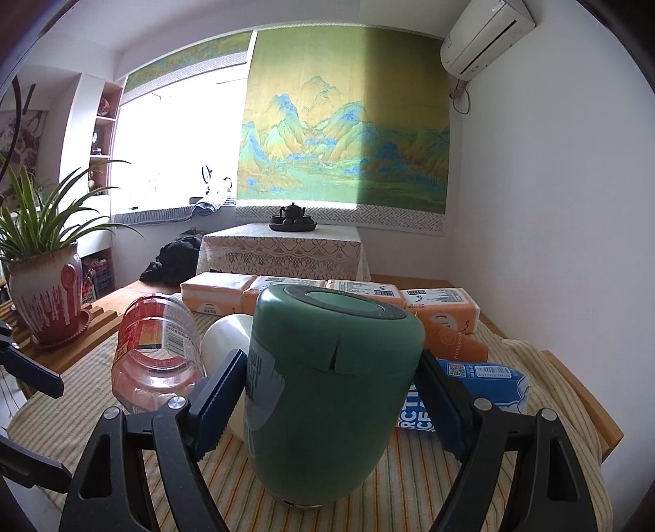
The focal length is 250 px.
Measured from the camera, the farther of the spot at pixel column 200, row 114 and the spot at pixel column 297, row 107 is the spot at pixel column 200, row 114.
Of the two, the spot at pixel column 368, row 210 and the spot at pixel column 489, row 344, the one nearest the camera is the spot at pixel column 489, row 344.
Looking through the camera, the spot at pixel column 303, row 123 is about one hundred forty-five centimetres away.
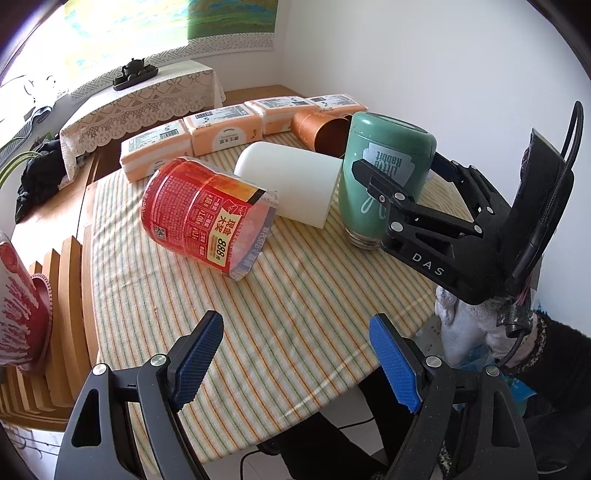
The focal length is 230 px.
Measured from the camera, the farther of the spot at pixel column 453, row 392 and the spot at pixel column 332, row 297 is the spot at pixel column 332, row 297.
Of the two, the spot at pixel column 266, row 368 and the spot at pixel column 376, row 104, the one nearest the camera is the spot at pixel column 266, row 368.
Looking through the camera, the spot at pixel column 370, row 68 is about eighty-two centimetres away.
